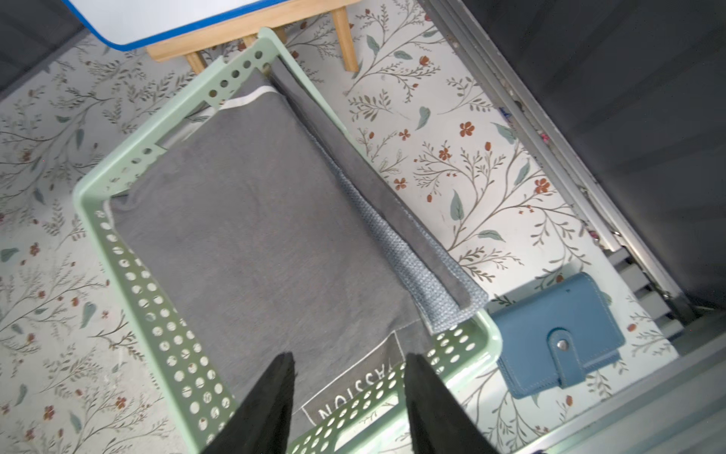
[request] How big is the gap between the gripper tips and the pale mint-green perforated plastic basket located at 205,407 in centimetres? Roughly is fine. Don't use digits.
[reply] twenty-three centimetres
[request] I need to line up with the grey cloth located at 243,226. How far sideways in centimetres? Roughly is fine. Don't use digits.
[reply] ten centimetres to the left
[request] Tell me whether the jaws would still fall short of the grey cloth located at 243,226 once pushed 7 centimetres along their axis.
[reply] yep
